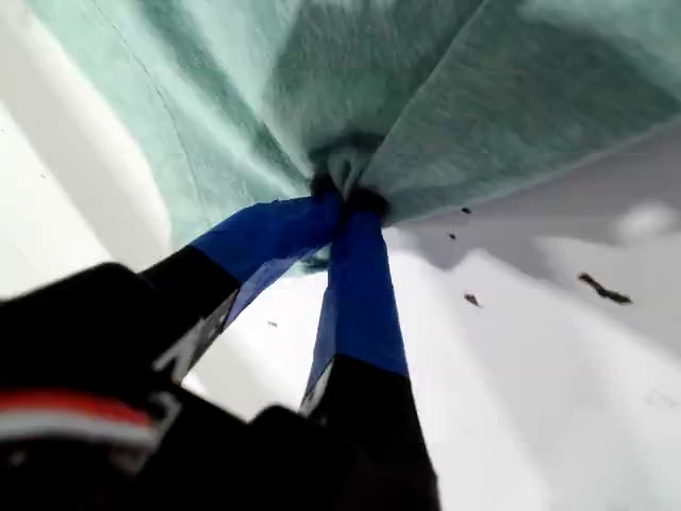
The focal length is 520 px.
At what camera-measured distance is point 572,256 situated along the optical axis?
4.81 inches

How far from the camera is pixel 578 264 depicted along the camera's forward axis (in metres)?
0.122
